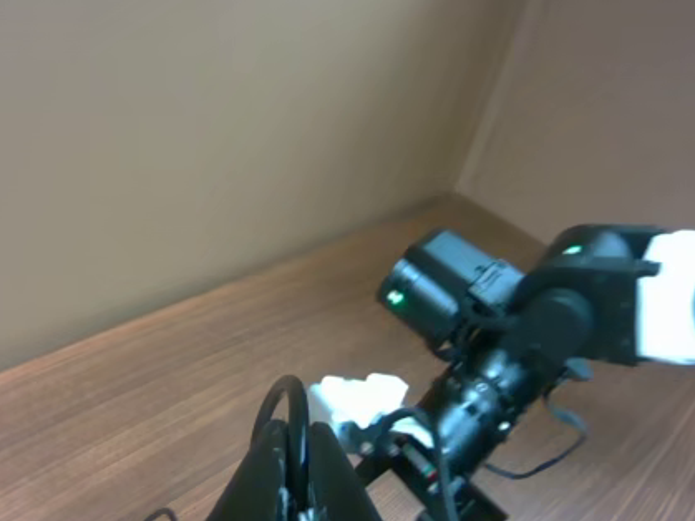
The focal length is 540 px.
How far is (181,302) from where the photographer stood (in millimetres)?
689

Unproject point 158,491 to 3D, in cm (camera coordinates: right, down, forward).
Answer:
(-17.6, 21.5, 48.7)

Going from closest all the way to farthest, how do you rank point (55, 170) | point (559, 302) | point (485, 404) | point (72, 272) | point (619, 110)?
point (559, 302)
point (485, 404)
point (55, 170)
point (72, 272)
point (619, 110)

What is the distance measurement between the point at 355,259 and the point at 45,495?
20.58 inches

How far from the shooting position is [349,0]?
0.64 meters

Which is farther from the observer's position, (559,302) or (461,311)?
(461,311)

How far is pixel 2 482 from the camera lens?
458 millimetres

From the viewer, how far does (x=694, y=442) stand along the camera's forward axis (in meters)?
0.69

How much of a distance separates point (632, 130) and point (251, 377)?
2.268 feet

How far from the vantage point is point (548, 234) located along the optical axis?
1013 millimetres

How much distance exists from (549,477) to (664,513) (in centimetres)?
12.1

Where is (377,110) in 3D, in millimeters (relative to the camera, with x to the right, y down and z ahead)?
(42, -218, 787)

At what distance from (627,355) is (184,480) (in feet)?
1.31

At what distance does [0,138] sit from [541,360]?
45.4 cm

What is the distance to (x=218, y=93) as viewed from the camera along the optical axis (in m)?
0.57

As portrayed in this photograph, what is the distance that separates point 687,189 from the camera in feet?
2.75

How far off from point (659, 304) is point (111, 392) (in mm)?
508

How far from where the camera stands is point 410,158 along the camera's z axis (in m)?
0.93

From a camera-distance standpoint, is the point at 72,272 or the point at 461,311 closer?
the point at 461,311

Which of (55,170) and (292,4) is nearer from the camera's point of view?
(55,170)

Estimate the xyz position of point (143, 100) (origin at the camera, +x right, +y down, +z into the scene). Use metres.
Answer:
(-0.201, -0.158, 0.513)

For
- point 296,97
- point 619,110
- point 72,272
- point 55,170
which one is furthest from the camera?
point 619,110

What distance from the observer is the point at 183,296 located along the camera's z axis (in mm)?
705
